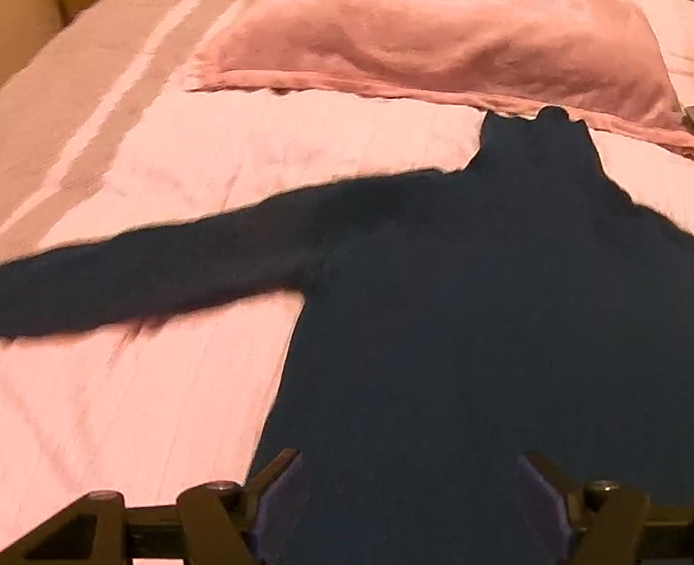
For this image, determine the depth of the point at (542, 338).
1: 1.688 m
2: 0.468 m
3: 0.889 m
2
farther from camera: the point at (385, 197) than the point at (174, 302)?
1: Yes
2: No
1
Can you measure the point at (273, 65) to the point at (561, 285)?
1: 0.259 m
2: 0.139 m
3: 0.907 m
4: 0.485 m
4
